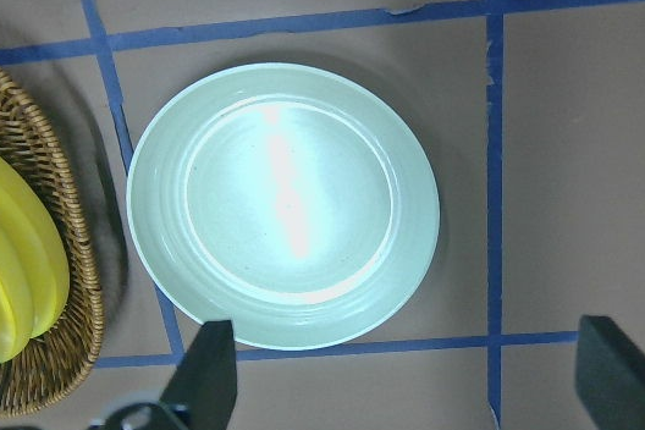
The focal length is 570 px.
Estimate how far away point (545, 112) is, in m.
0.36
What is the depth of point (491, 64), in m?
0.35
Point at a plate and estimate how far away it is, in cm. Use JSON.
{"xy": [282, 194], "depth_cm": 37.5}
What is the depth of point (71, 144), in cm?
37.2
